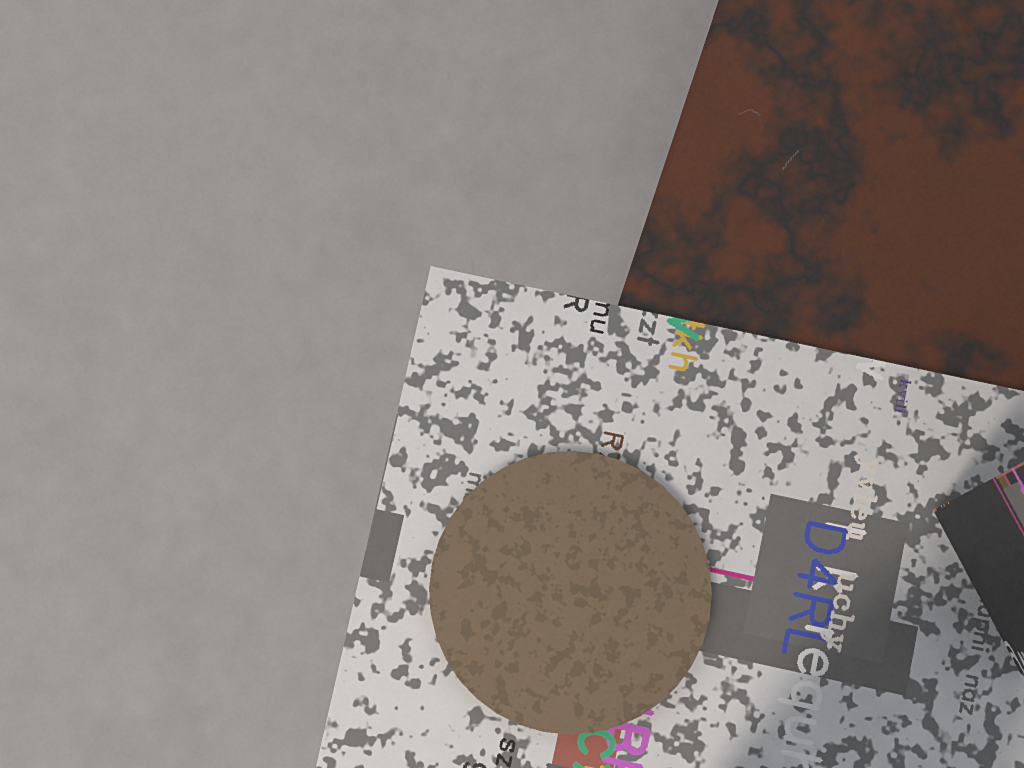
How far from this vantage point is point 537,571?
644 millimetres

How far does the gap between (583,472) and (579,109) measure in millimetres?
769

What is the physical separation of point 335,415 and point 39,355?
0.655 feet

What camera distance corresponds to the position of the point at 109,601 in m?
1.342

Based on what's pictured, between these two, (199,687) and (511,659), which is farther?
(199,687)

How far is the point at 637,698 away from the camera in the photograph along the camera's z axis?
0.637 m

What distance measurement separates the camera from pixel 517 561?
2.115 feet

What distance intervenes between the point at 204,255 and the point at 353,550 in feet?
0.722

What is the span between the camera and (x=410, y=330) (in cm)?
136.7

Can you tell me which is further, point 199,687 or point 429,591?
point 199,687

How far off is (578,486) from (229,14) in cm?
83.3

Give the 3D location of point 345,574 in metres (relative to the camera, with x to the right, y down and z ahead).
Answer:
(-0.107, 0.123, 1.342)

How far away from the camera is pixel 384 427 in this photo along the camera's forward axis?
1357mm

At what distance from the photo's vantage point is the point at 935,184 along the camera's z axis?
66.8 cm

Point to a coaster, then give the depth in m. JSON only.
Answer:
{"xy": [570, 592], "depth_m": 0.643}

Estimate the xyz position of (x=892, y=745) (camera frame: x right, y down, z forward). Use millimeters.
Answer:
(117, 111, 638)

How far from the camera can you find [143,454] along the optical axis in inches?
53.41
